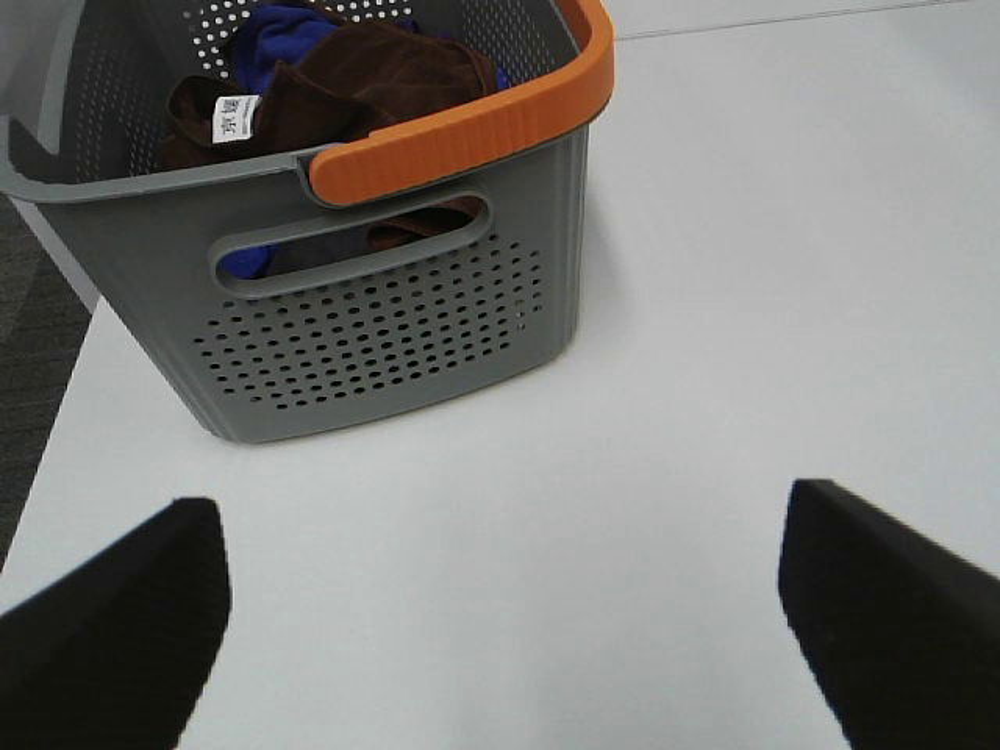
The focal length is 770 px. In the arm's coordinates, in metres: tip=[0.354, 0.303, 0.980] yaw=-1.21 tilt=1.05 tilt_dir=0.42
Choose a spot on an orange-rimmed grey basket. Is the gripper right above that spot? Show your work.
Orange-rimmed grey basket: at (392, 313)
Where the gripper would land: below the image
Error right in the image ≈ -0.062 m
Error up in the image ≈ 0.193 m
Image right, in the arm's axes = (cos(yaw), sin(yaw)) = (cos(-1.21), sin(-1.21)) = (0.353, -0.936)
Image up, in the arm's axes = (-sin(yaw), cos(yaw)) = (0.936, 0.353)
Move = error right × image right + error up × image up = -0.062 × (0.353, -0.936) + 0.193 × (0.936, 0.353) = (0.159, 0.126) m
Target = tip + move = (0.354, 0.303) + (0.159, 0.126) = (0.513, 0.429) m
Length of the move = √(0.159² + 0.126²) = 0.203 m
Lined up (within 0.02 m)? 0.203 ≥ 0.02, so no
